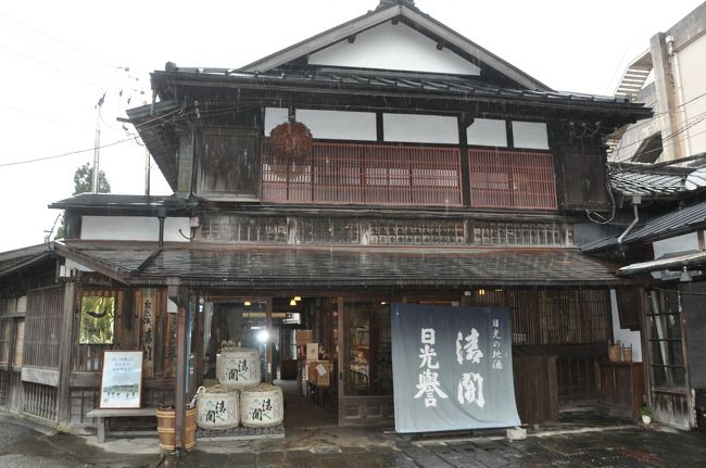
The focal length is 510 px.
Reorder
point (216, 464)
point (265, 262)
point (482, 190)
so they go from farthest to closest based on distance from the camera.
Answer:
point (482, 190) → point (265, 262) → point (216, 464)

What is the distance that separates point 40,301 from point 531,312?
476 inches

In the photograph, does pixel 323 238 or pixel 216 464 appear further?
pixel 323 238

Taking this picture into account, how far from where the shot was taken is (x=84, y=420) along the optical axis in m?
10.5

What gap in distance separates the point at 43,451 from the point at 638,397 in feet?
40.0

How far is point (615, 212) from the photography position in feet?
41.4

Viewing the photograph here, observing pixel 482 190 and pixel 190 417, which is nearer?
pixel 190 417

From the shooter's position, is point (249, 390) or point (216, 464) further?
point (249, 390)

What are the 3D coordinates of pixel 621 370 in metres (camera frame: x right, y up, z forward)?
(6.29, -3.20, 11.90)

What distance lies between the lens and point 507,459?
28.3 ft

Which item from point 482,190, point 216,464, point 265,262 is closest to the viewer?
point 216,464

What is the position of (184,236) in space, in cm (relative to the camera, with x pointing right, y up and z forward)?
(-361, -5, 1089)

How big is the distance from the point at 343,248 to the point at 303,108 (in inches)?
131

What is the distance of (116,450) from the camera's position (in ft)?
30.4

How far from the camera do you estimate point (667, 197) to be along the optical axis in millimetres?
12266

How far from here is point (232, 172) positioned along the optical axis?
1110 centimetres

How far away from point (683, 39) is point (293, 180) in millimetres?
25460

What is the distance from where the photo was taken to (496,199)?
1212 centimetres

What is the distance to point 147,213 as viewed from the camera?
10719mm

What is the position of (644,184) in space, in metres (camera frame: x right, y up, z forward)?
(7.58, 1.30, 13.22)

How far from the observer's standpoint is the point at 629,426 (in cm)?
1102

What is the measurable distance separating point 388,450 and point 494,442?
7.14 feet

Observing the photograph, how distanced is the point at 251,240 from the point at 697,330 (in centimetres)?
947
